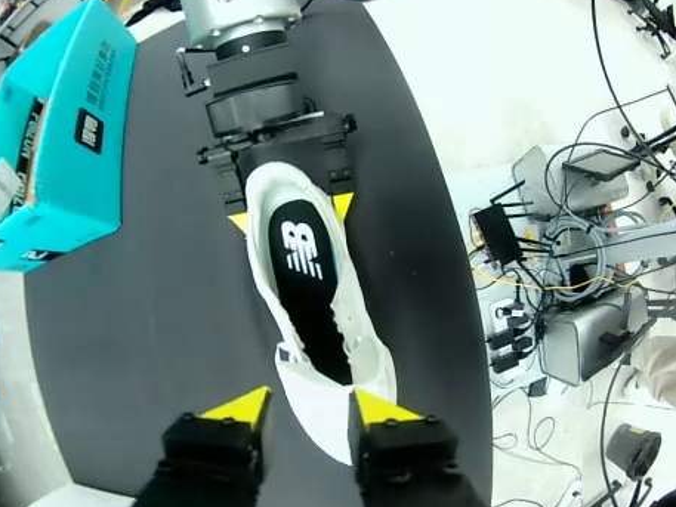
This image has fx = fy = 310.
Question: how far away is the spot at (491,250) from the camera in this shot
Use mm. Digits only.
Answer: 951

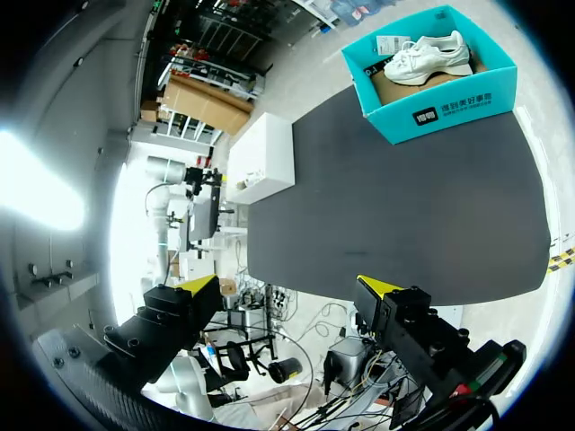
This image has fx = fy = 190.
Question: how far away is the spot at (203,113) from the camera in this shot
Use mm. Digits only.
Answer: 3089

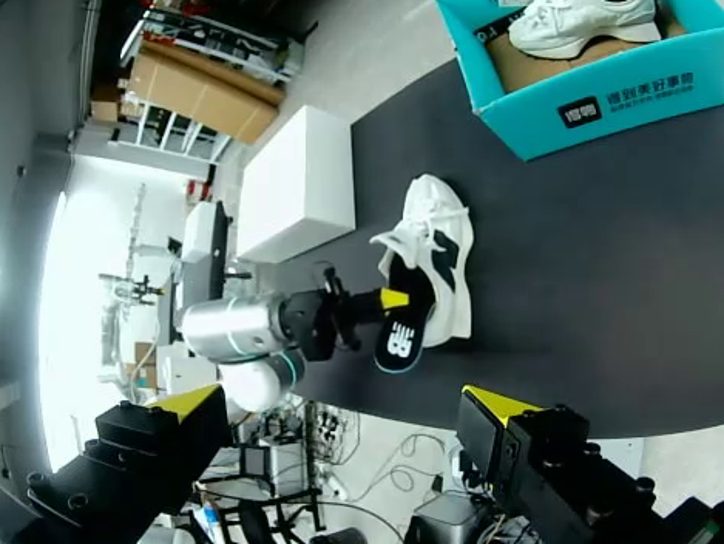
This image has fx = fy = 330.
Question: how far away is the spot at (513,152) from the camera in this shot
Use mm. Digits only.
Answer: 464

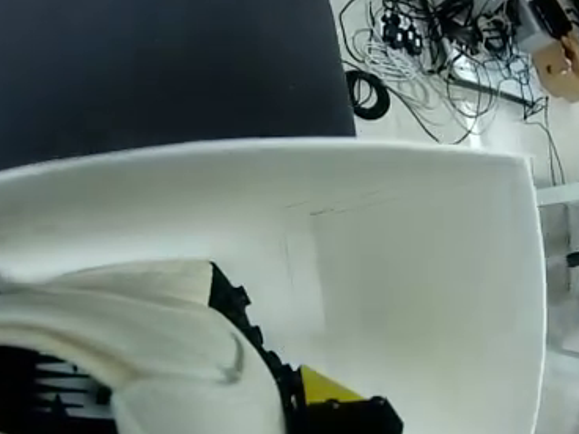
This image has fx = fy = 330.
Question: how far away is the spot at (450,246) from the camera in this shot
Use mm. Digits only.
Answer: 94

